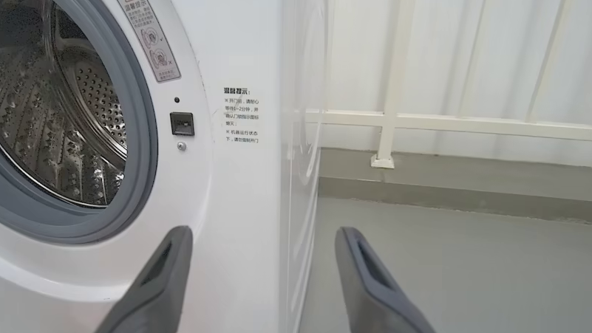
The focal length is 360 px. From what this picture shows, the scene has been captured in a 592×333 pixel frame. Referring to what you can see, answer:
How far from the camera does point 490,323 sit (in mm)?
749

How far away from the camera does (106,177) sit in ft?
2.357

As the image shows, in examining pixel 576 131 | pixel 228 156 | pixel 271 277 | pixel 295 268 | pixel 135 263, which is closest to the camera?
pixel 228 156

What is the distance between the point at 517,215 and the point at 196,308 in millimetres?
1078

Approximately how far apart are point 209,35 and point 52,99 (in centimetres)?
61.6

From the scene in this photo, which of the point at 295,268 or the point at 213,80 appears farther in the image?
the point at 295,268

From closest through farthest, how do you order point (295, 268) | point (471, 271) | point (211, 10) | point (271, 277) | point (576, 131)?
1. point (211, 10)
2. point (271, 277)
3. point (295, 268)
4. point (471, 271)
5. point (576, 131)

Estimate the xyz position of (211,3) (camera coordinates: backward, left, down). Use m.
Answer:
(-0.282, 0.065, -0.123)

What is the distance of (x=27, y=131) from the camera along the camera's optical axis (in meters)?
0.647

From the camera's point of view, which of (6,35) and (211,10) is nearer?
(211,10)

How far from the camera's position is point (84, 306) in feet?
1.451

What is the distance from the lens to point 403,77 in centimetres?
120.1

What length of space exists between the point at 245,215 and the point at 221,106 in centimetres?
10.6

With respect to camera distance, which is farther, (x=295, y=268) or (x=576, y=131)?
(x=576, y=131)

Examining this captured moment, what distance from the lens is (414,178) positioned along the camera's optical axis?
1.216 meters

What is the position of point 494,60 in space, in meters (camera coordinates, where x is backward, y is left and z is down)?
(-1.229, -0.604, -0.324)

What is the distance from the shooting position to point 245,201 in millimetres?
342

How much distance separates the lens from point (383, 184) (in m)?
1.191

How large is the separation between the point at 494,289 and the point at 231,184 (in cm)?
76.5

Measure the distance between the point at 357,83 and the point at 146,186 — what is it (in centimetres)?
104.3

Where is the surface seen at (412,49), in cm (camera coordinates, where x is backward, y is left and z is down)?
(-126.1, -36.5, -37.2)

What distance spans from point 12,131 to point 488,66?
4.264ft

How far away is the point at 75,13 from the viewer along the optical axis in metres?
0.313
